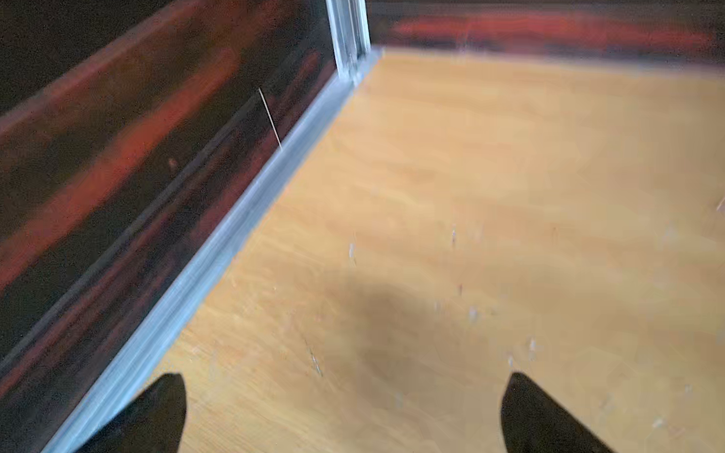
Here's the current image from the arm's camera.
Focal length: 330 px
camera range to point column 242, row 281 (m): 0.275
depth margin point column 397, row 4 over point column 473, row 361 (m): 0.211
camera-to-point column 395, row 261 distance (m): 0.266
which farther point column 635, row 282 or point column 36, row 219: point column 635, row 282
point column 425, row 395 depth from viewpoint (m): 0.213
